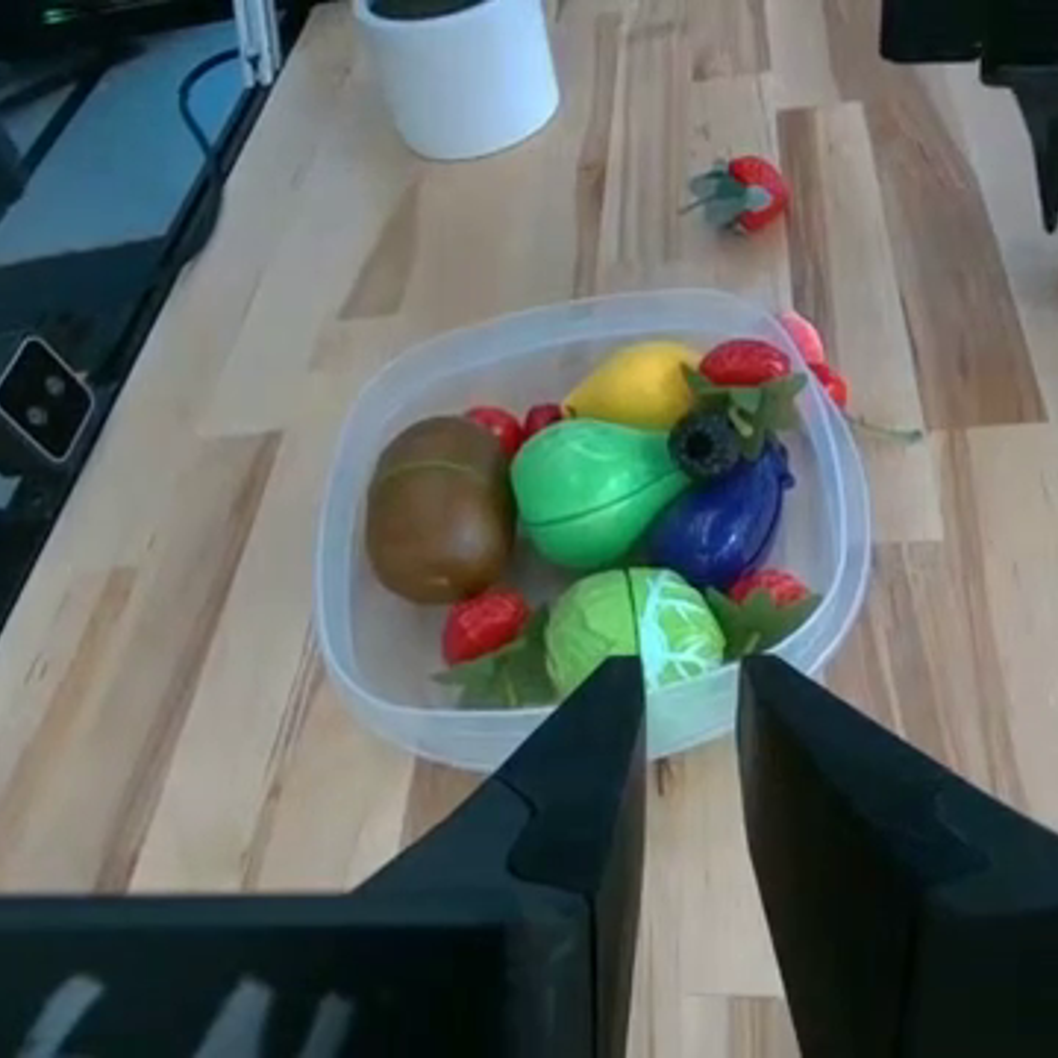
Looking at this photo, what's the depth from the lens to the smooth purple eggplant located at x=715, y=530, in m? 0.282 meters.
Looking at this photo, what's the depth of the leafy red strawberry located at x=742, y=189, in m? 0.424 meters.
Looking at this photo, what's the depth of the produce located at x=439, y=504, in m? 0.304 meters.
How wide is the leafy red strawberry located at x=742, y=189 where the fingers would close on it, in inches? 1.7 inches.
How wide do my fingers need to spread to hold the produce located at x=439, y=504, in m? 0.047 meters.
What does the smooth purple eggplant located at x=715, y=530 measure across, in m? 0.029 meters.
